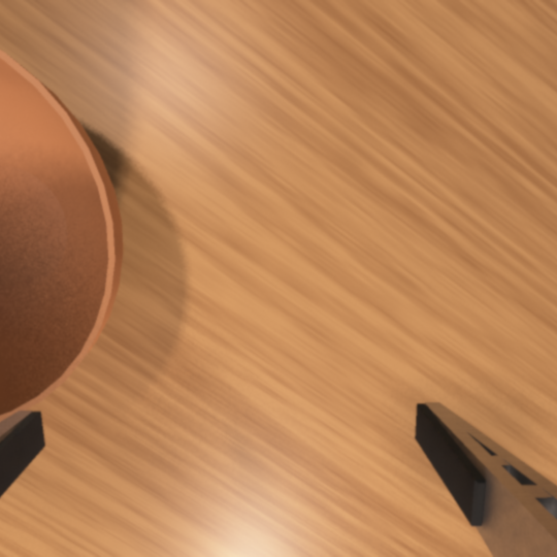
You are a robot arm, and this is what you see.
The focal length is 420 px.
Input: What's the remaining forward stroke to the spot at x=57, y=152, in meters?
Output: 0.153
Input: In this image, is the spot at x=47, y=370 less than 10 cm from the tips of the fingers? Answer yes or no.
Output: No.
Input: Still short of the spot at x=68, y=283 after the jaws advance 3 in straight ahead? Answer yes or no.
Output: Yes.
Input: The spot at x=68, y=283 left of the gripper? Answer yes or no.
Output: Yes.
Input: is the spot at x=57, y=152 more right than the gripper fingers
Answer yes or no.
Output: No.
